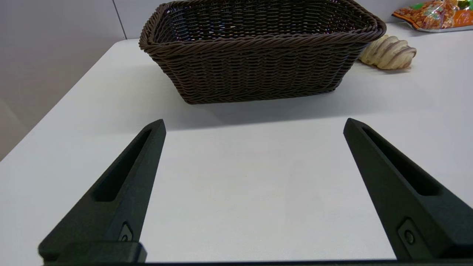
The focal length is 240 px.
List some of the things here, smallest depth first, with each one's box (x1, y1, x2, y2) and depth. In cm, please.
brown wicker basket: [139, 0, 386, 104]; 26.6 cm
beige striped bread: [360, 35, 416, 70]; 38.6 cm

